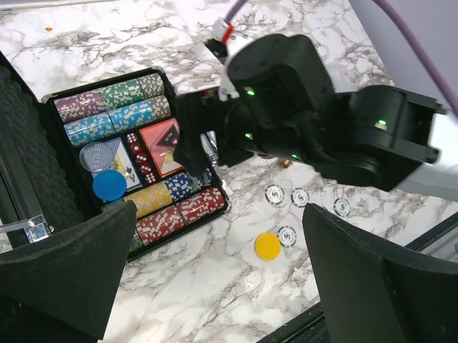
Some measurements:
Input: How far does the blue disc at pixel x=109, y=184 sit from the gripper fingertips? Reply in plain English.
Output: Straight-line range from the fingertips to the blue disc at pixel x=109, y=184: 34.2 centimeters.
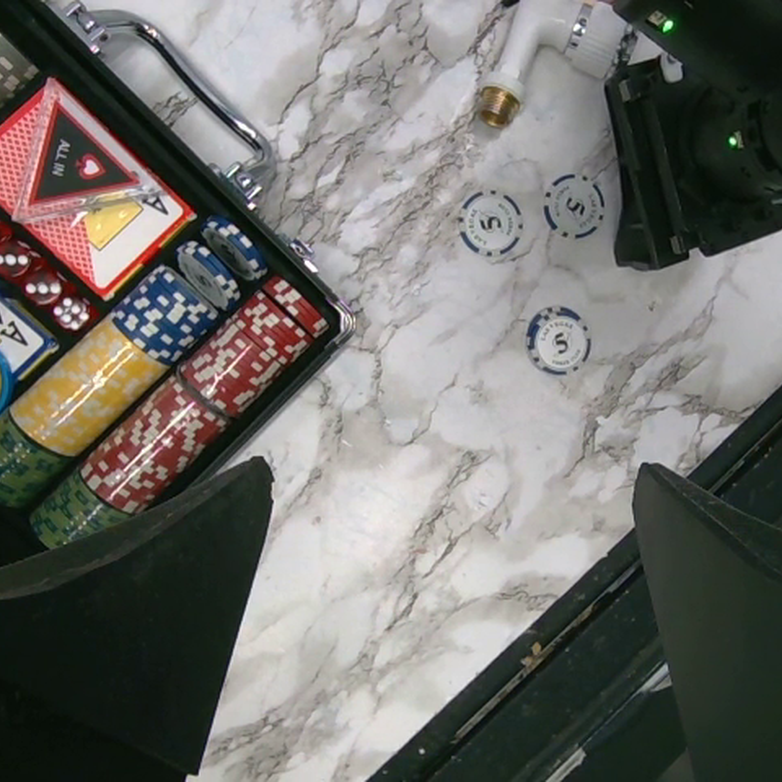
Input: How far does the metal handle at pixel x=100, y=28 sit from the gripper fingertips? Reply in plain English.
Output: Straight-line range from the fingertips to the metal handle at pixel x=100, y=28: 32.6 centimeters.
